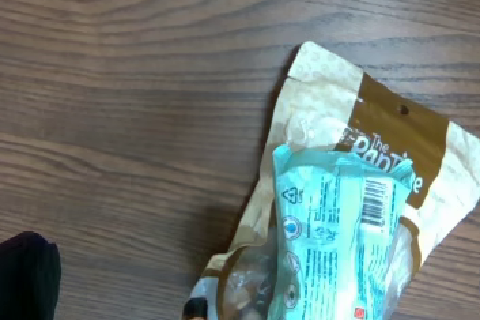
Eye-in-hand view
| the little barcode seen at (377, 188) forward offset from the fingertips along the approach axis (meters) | 0.128 |
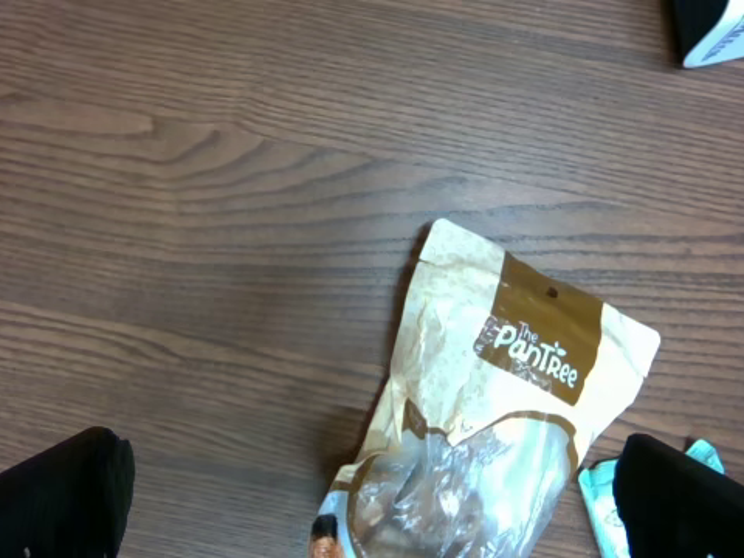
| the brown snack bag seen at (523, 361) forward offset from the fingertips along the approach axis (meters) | 0.144 |
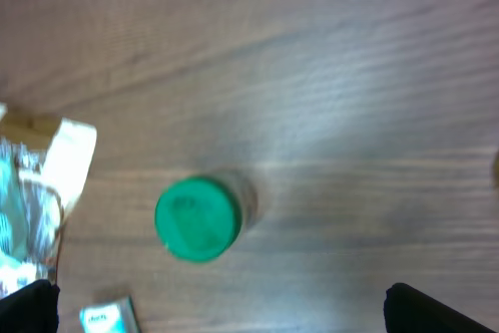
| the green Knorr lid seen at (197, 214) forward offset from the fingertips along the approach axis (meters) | 0.139 |
